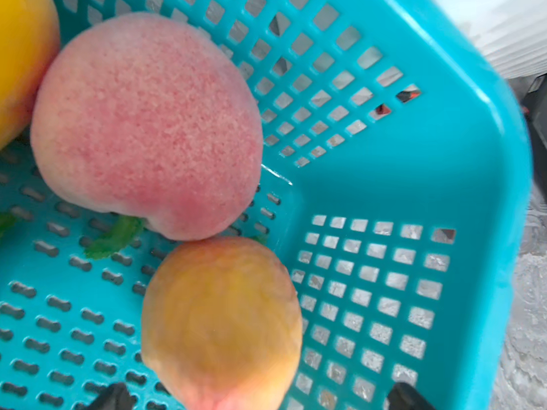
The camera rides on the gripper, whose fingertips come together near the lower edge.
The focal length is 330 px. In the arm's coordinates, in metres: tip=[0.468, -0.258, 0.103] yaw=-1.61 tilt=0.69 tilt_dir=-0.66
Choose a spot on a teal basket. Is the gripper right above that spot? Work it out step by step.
Teal basket: at (386, 208)
Where the gripper would land: (237, 378)
Offset right in the image ≈ 0.077 m
Offset up in the image ≈ 0.057 m
Image right, in the arm's axes = (cos(yaw), sin(yaw)) = (cos(-1.61), sin(-1.61)) = (-0.039, -0.999)
Image up, in the arm's axes = (-sin(yaw), cos(yaw)) = (0.999, -0.039)
Move = offset right * image right + offset up * image up = 0.077 * (-0.039, -0.999) + 0.057 * (0.999, -0.039) = (0.054, -0.079) m
New position = tip + move = (0.468, -0.258) + (0.054, -0.079) = (0.522, -0.337) m
Length of the move = sqrt(0.054^2 + (-0.079)^2) = 0.096 m
Lined up (within 0.02 m)? 0.096 >= 0.02, so no
